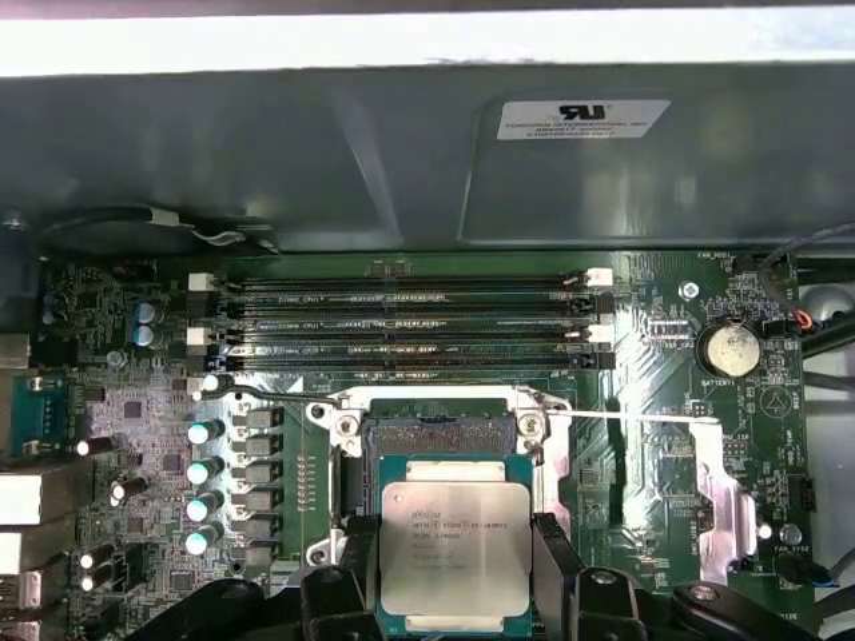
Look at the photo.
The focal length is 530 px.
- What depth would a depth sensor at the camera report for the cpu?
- The cpu sits about 149 mm away.
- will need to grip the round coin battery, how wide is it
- About 24 mm, judging by the image.
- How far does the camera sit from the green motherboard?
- Depth: 204 mm.
